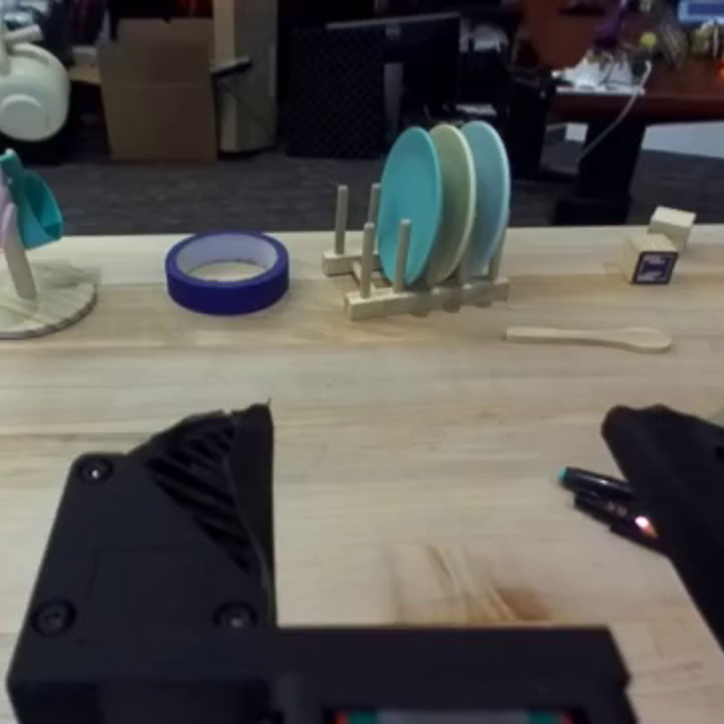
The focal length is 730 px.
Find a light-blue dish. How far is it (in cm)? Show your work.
Location: (479, 133)
Edges: (485, 123), (487, 264)
Size in pixels = √((487 - 485)² + (264 - 123)²) = 141 px
Actual size ≈ 9.9 cm
Depth = focal length · actual size / size in pixels = 730 · 9.9 / 141 = 51.3 cm
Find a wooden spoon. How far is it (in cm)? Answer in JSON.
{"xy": [650, 340], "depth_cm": 50.7}
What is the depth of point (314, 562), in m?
0.363
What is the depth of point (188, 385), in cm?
48.2
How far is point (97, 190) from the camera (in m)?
2.958
